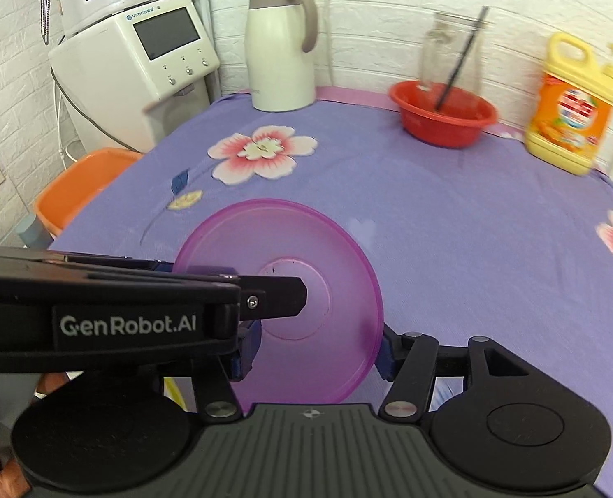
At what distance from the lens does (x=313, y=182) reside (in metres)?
0.37

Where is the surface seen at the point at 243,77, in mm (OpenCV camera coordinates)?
(-153, -412, 649)

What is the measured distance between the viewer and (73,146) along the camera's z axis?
2.408ft

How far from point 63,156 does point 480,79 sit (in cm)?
109.9

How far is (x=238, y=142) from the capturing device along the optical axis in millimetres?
456

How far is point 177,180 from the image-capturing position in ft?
1.31

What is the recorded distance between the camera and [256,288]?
97 mm

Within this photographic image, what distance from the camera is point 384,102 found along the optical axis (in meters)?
0.54

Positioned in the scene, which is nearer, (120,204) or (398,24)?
(120,204)

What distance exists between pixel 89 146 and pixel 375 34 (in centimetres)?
82.2

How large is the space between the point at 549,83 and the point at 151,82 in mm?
704

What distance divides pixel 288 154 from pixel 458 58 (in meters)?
0.29

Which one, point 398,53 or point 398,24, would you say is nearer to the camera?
point 398,24

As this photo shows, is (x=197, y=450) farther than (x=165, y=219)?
No

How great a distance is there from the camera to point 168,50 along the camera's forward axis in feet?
1.60

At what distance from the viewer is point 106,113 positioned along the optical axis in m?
0.58

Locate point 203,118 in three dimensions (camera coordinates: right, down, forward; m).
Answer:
(-0.204, -0.256, 0.543)

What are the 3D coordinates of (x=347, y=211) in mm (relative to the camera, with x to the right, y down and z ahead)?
(45, -41, 334)

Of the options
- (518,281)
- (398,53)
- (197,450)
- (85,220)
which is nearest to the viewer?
(197,450)

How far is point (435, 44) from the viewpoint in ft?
1.09

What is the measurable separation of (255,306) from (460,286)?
8.90 inches

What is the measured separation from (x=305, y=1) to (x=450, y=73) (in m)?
0.25

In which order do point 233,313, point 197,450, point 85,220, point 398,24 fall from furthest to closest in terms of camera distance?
point 398,24 > point 85,220 > point 233,313 > point 197,450
